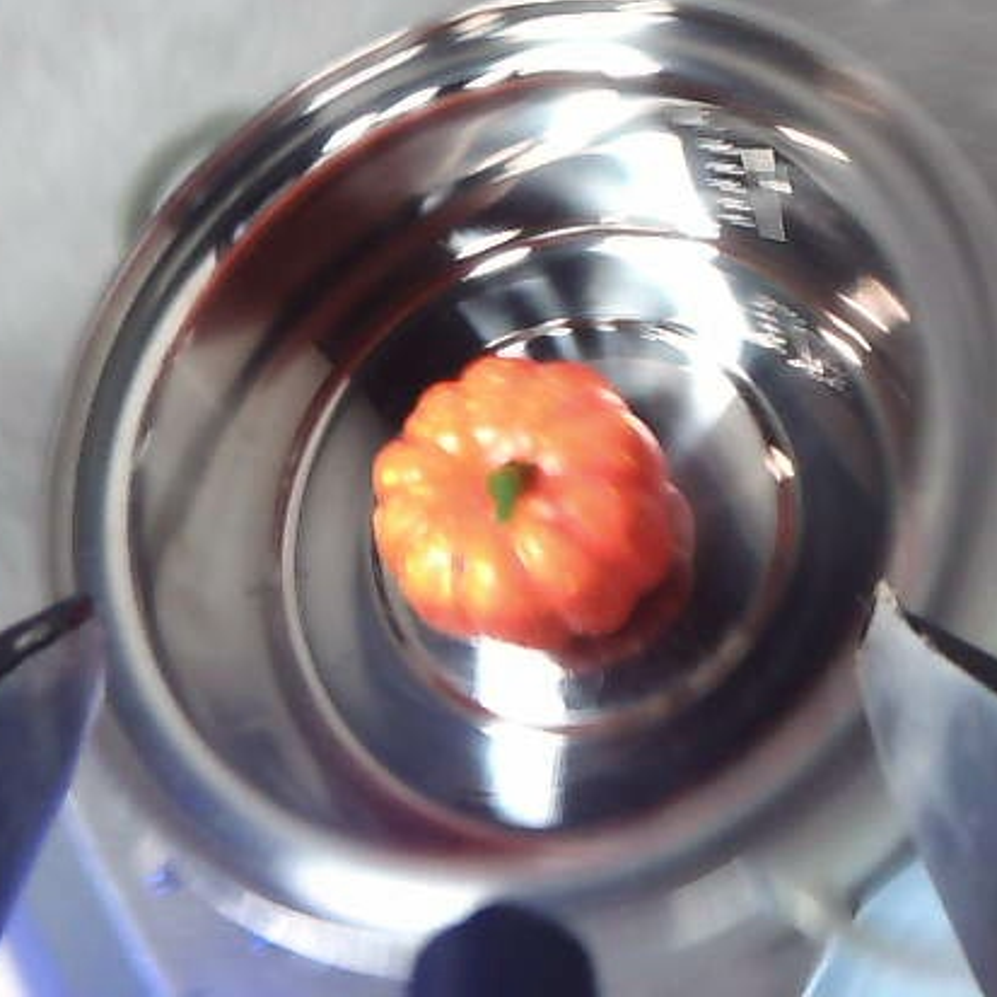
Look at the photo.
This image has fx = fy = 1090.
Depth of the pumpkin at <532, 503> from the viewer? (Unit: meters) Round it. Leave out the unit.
0.27
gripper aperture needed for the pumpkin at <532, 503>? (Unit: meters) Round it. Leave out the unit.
0.08
